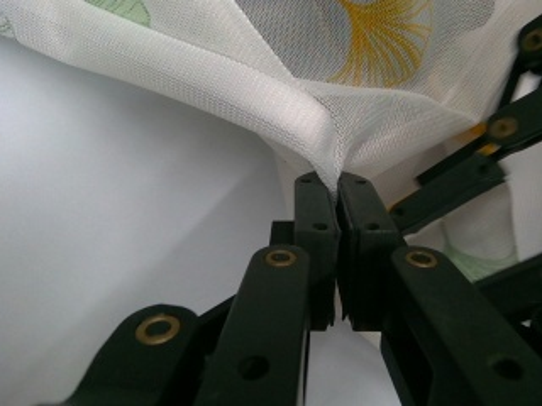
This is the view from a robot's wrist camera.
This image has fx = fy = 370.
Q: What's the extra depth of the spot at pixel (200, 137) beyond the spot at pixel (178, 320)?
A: 7.7 centimeters
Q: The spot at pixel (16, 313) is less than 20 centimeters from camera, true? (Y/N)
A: Y
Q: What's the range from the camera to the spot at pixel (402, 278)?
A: 6.4 centimeters
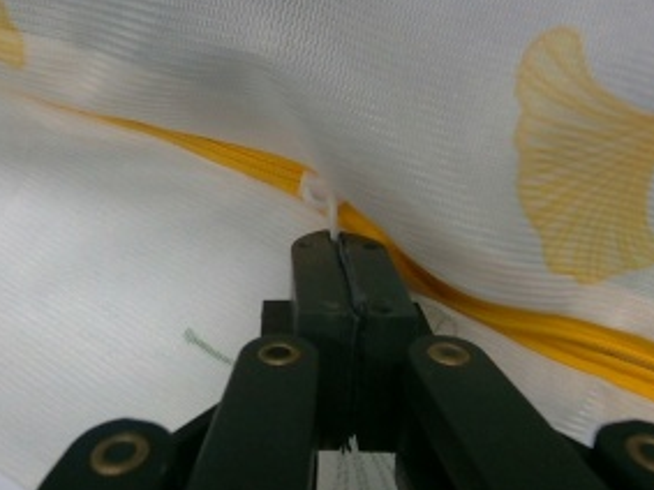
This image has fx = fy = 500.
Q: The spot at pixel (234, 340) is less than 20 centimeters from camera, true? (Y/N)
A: Y
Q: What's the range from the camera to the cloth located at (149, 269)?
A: 12.8 centimeters
